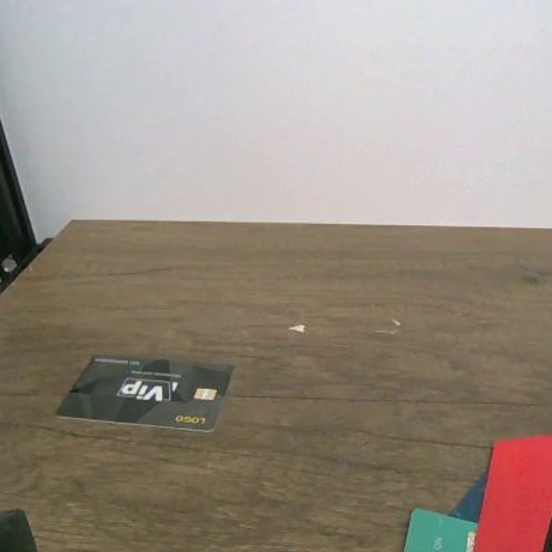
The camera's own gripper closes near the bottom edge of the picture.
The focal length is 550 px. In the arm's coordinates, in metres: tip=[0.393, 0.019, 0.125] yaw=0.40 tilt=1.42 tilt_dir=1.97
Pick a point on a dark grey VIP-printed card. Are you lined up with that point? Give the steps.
Dark grey VIP-printed card: pixel (147, 390)
Where the gripper would land if lowered vertically: below the picture
Gap right in the picture ~ -0.076 m
Gap up in the picture ~ 0.179 m
Picture right, in the arm's axes = (cos(yaw), sin(yaw)) = (cos(0.40), sin(0.40)) = (0.921, 0.389)
Picture up, in the arm's axes = (-sin(yaw), cos(yaw)) = (-0.389, 0.921)
Move = gap right * picture right + gap up * picture up = -0.076 * (0.921, 0.389) + 0.179 * (-0.389, 0.921) = (-0.140, 0.135) m
Goal = tip + move = (0.393, 0.019) + (-0.140, 0.135) = (0.253, 0.154) m
Distance to move = sqrt((-0.140)**2 + 0.135**2) = 0.194 m
Lined up (within 0.02 m)? 0.194 >= 0.02, so no
